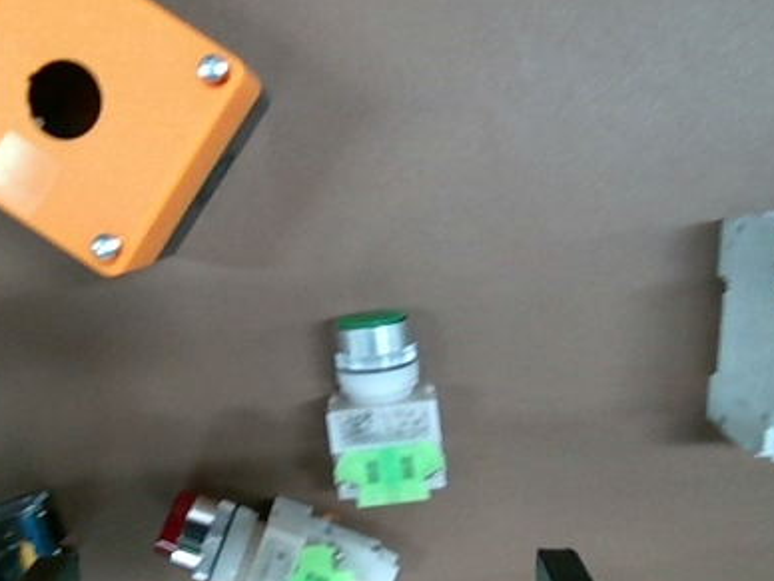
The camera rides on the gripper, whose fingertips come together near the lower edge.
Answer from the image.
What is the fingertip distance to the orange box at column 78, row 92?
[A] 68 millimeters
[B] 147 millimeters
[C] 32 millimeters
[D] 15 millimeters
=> B
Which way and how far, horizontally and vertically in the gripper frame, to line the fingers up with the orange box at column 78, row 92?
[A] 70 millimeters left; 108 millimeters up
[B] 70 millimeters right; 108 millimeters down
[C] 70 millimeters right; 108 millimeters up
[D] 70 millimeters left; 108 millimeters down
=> A
